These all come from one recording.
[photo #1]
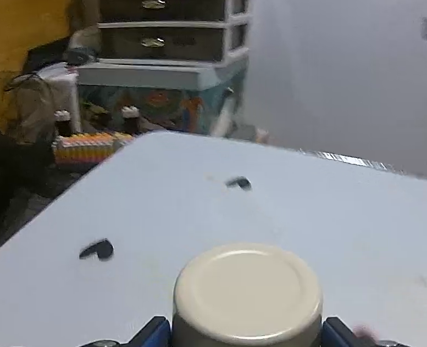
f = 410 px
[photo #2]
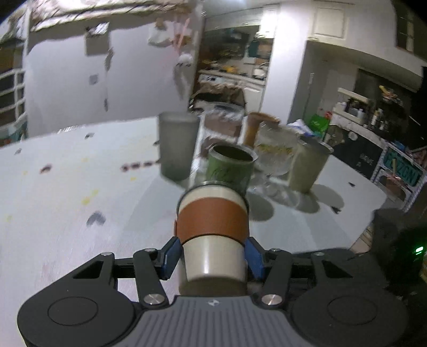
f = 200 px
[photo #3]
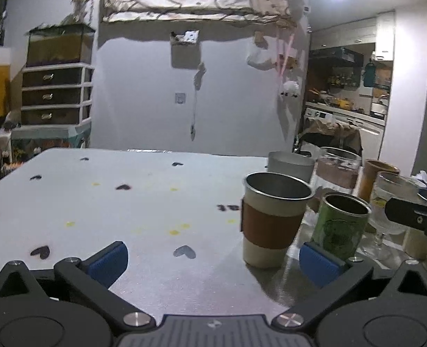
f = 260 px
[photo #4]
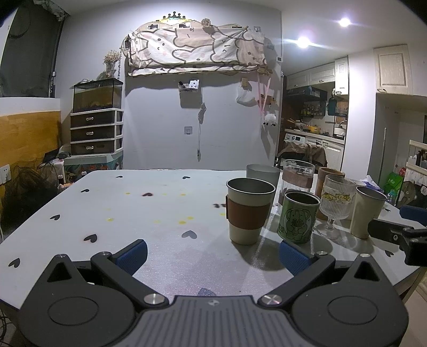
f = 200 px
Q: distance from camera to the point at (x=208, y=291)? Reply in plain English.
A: Along the camera's viewing axis, the point at (x=208, y=291) is 23.4 cm out.
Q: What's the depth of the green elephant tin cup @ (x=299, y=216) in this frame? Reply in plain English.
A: As far as I can tell, the green elephant tin cup @ (x=299, y=216) is 32.3 cm from the camera.
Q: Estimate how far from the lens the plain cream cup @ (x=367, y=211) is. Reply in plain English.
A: The depth of the plain cream cup @ (x=367, y=211) is 31.9 cm.
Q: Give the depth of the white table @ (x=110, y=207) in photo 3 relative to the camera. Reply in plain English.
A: The distance from the camera to the white table @ (x=110, y=207) in photo 3 is 39.7 cm.
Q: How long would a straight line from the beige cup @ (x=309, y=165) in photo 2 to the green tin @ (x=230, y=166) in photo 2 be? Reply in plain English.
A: The estimated distance from the green tin @ (x=230, y=166) in photo 2 to the beige cup @ (x=309, y=165) in photo 2 is 17.3 cm.
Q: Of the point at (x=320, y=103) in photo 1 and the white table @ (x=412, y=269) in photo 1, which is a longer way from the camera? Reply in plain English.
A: Between the point at (x=320, y=103) in photo 1 and the white table @ (x=412, y=269) in photo 1, the greater distance from the camera belongs to the point at (x=320, y=103) in photo 1.
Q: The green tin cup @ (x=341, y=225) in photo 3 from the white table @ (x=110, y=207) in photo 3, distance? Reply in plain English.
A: The vector from the green tin cup @ (x=341, y=225) in photo 3 to the white table @ (x=110, y=207) in photo 3 has a length of 34.4 cm.
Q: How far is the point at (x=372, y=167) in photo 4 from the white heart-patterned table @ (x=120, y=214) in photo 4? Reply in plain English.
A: Measured in 3D, the distance from the point at (x=372, y=167) in photo 4 to the white heart-patterned table @ (x=120, y=214) in photo 4 is 202.7 cm.
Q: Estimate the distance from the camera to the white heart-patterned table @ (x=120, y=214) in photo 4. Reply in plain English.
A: Seen from the camera, the white heart-patterned table @ (x=120, y=214) in photo 4 lies at a depth of 40.9 cm.
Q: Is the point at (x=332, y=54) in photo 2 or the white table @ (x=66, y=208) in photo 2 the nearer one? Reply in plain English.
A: Between the point at (x=332, y=54) in photo 2 and the white table @ (x=66, y=208) in photo 2, the one more in the foreground is the white table @ (x=66, y=208) in photo 2.
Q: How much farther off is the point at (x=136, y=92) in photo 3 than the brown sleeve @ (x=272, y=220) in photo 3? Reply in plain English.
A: The depth of the point at (x=136, y=92) in photo 3 minus the depth of the brown sleeve @ (x=272, y=220) in photo 3 comes out to 94.7 cm.
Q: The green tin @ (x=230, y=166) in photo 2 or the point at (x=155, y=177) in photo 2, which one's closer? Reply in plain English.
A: Of the point at (x=155, y=177) in photo 2 and the green tin @ (x=230, y=166) in photo 2, the camera is closer to the green tin @ (x=230, y=166) in photo 2.
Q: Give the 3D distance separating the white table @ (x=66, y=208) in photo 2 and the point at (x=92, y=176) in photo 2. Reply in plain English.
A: The Euclidean distance from the white table @ (x=66, y=208) in photo 2 to the point at (x=92, y=176) in photo 2 measures 9.4 cm.
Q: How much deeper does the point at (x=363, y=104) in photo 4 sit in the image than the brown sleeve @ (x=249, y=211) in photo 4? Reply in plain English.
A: The point at (x=363, y=104) in photo 4 sits deeper in the scene than the brown sleeve @ (x=249, y=211) in photo 4, by 110.8 cm.
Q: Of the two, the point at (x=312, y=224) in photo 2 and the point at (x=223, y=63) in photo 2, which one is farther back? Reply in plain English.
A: When the point at (x=312, y=224) in photo 2 and the point at (x=223, y=63) in photo 2 are compared by camera distance, the farther is the point at (x=223, y=63) in photo 2.
